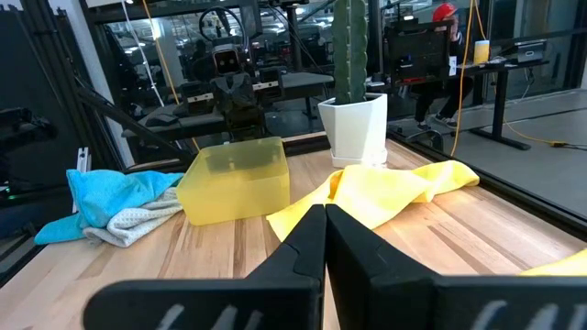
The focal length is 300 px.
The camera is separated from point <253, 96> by 0.534 m.
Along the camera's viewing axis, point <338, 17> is 0.546 m out.
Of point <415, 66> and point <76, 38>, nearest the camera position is point <415, 66>.
